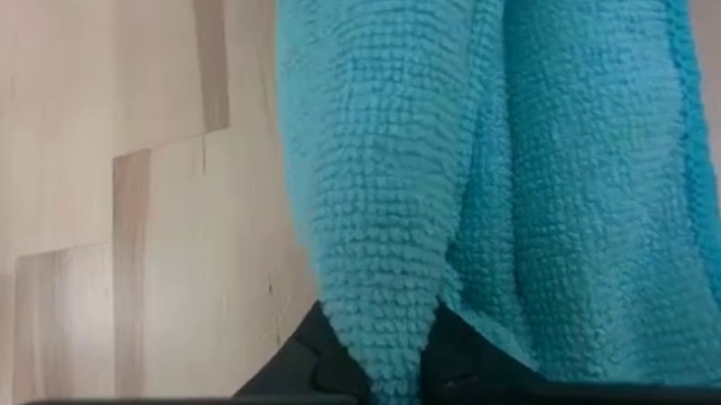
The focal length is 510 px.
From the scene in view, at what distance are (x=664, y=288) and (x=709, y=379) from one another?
0.017 m

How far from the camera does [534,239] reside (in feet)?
0.349

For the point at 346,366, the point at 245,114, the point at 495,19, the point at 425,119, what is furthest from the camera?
the point at 245,114

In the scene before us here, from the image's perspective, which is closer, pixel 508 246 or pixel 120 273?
pixel 508 246

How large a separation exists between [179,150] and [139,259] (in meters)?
0.033

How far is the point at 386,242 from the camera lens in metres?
0.085

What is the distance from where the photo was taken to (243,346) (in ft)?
0.405

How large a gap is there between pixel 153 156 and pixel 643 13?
0.403ft

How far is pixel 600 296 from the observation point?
10.1 cm

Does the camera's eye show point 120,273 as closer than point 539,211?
No

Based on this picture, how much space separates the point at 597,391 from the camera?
3.8cm

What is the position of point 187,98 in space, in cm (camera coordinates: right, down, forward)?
(-5.0, -3.0, 14.0)

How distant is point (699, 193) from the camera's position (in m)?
0.102

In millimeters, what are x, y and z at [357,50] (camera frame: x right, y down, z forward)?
(-1, -28, 93)

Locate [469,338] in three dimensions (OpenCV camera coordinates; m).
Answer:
(0.015, 0.020, 0.075)

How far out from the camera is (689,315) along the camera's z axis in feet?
0.327

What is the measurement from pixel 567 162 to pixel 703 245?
0.092 ft

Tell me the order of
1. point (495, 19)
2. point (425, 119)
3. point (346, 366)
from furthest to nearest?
point (495, 19) → point (425, 119) → point (346, 366)

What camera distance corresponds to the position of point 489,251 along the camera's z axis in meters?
0.107

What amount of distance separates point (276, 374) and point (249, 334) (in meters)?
0.065

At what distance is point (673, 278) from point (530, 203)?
0.095 feet

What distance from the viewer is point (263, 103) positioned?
134 millimetres
